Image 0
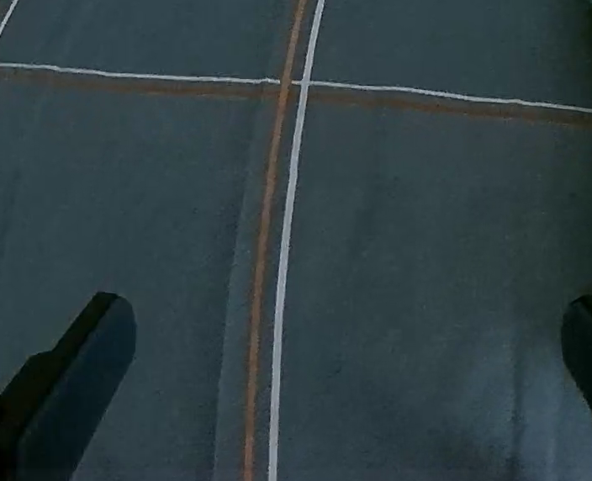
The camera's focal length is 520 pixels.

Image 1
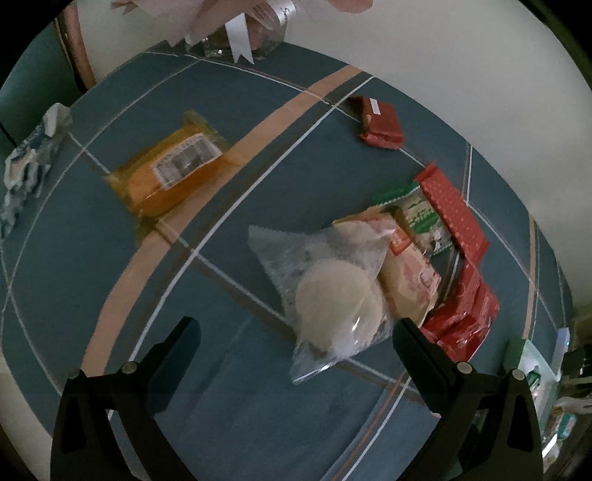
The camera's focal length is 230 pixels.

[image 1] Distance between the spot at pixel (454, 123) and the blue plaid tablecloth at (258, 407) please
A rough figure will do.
45cm.

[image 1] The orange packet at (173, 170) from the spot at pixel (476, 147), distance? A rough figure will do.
44cm.

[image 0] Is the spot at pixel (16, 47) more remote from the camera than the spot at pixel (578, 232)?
Yes.

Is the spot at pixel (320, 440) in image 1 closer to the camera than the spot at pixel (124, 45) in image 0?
Yes.

